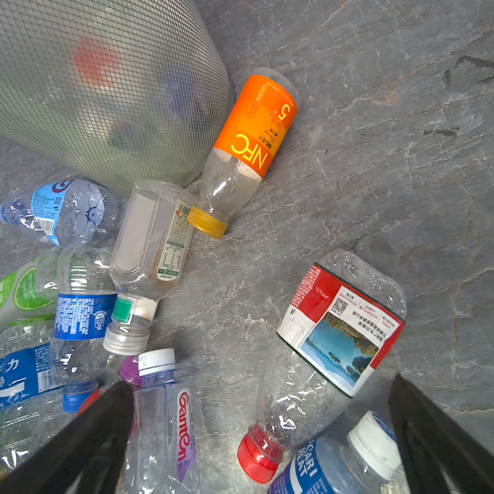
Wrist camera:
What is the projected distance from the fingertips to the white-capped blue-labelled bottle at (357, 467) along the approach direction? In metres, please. 0.036 m
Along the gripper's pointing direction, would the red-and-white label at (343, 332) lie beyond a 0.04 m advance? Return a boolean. true
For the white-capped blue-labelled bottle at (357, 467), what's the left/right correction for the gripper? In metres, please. right by 0.064 m
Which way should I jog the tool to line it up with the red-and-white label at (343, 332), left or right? right
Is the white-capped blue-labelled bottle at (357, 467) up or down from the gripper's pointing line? down
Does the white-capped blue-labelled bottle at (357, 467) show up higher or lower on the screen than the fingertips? lower
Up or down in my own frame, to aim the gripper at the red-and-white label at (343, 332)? down
